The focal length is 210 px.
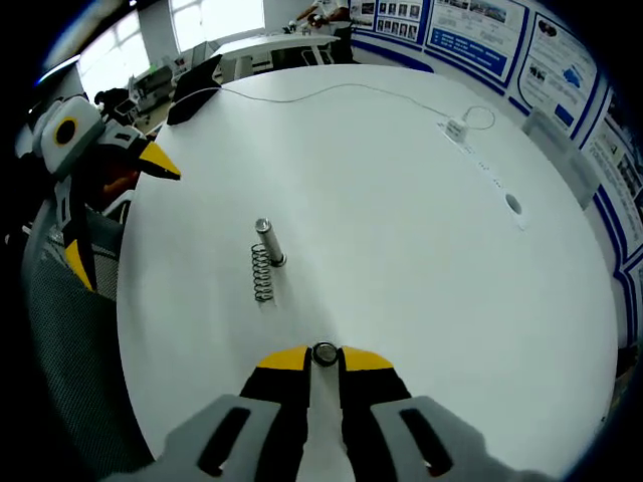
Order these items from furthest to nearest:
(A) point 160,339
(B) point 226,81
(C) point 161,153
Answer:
1. (B) point 226,81
2. (A) point 160,339
3. (C) point 161,153

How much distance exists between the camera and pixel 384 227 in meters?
0.210

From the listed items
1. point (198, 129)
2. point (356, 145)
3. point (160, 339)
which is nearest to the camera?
point (160, 339)

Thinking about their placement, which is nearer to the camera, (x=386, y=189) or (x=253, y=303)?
(x=253, y=303)

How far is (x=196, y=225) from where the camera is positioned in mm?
210

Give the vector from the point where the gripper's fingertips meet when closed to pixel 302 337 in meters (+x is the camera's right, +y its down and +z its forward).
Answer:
(-0.022, 0.011, 0.035)

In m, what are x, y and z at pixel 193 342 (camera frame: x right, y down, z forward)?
(-0.120, 0.087, 0.152)

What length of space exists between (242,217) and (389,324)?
180mm

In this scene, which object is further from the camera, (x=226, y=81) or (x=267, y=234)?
(x=226, y=81)

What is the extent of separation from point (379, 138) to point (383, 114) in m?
0.092

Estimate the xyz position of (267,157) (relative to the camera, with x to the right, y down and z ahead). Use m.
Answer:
(-0.078, -0.123, 0.261)

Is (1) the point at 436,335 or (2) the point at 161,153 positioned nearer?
(2) the point at 161,153

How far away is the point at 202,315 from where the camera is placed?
0.164 metres

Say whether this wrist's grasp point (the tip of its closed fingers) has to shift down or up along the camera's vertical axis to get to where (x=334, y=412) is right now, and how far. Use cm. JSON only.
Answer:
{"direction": "down", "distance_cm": 6.9}

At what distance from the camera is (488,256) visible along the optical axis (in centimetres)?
19.6

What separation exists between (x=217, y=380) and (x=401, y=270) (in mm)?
194

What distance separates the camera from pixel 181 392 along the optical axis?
12.7cm

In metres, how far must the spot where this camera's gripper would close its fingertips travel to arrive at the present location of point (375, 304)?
0.064

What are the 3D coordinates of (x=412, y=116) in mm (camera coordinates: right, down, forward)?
(172, -259, 334)

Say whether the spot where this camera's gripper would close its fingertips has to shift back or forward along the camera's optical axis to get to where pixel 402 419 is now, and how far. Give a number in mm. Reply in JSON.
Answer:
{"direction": "back", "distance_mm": 81}

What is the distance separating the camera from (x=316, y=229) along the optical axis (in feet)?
0.681

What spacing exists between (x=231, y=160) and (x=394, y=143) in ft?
0.792

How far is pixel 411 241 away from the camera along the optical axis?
203 millimetres

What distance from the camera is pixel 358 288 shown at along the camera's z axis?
180mm

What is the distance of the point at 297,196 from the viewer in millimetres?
227

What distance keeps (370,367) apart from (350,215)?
162 mm

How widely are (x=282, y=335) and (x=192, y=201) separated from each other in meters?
0.199
